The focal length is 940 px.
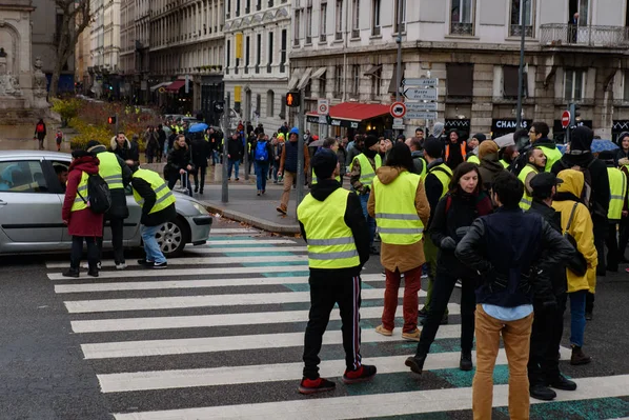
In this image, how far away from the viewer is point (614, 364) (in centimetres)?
836

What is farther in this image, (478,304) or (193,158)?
(193,158)

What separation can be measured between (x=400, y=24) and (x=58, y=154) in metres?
20.7

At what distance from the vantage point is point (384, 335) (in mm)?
9110

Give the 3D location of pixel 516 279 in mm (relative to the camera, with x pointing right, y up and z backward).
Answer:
(1298, -445, -6047)

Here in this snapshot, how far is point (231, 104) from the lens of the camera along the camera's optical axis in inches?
2598

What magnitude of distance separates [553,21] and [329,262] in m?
32.5

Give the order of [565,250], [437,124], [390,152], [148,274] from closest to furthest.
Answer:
1. [565,250]
2. [390,152]
3. [148,274]
4. [437,124]

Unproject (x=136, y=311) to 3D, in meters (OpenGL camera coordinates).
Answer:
(-1.90, -1.08, -10.06)

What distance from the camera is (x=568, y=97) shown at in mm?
38310

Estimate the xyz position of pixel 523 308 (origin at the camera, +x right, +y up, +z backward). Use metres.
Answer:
(1.35, -0.64, -6.12)

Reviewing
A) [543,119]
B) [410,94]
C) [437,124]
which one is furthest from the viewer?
[543,119]

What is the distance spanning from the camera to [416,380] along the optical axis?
7.71 m

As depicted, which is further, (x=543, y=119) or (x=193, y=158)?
(x=543, y=119)

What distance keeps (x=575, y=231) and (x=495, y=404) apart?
1.72 m

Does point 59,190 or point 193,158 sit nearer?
point 59,190

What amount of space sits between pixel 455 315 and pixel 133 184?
4644mm

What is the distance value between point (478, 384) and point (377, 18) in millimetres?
35472

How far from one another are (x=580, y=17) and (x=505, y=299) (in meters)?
34.1

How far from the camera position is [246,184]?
29.0m

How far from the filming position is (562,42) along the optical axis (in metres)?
37.1

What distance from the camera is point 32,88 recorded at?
5012 cm

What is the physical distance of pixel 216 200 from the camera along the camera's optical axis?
75.1ft
